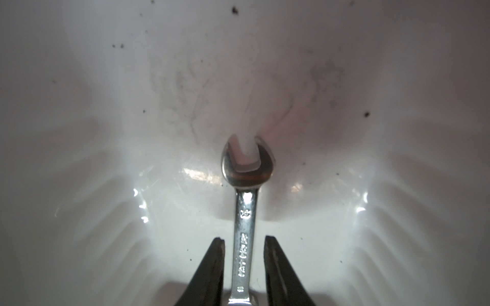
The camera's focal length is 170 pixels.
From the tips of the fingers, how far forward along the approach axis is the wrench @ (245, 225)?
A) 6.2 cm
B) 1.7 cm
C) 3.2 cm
B) 1.7 cm
